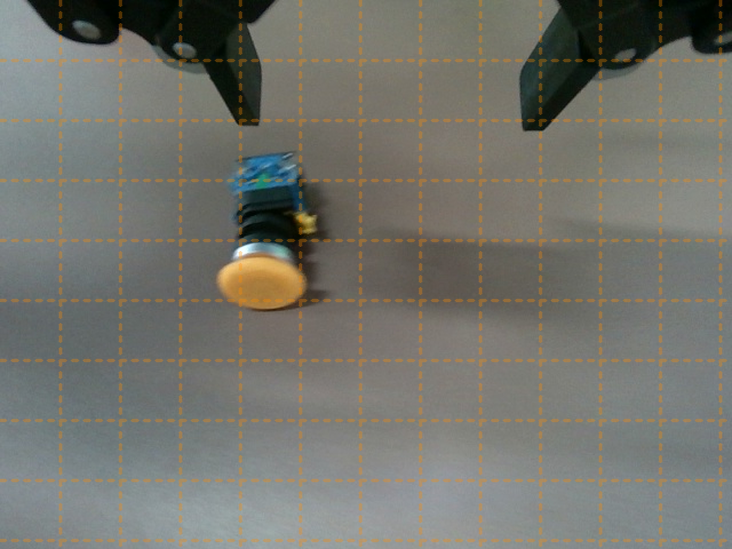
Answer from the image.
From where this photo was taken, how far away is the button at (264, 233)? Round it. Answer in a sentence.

The distance between the lens and the button at (264, 233) is 21 centimetres.

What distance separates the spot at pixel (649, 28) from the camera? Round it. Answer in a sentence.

In camera coordinates, the spot at pixel (649, 28) has a depth of 9 centimetres.

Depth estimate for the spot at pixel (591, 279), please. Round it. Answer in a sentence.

From the viewpoint of this photo, the spot at pixel (591, 279) is 21 centimetres away.

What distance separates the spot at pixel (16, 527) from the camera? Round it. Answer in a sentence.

The range from the camera to the spot at pixel (16, 527) is 18 centimetres.

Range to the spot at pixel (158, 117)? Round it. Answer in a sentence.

The spot at pixel (158, 117) is at a depth of 31 centimetres.

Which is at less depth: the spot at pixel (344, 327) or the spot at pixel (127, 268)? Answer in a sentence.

Of the spot at pixel (344, 327) and the spot at pixel (127, 268), nearest the camera position is the spot at pixel (344, 327).

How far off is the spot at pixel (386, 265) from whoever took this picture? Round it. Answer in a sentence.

The scene depth at the spot at pixel (386, 265) is 23 centimetres.

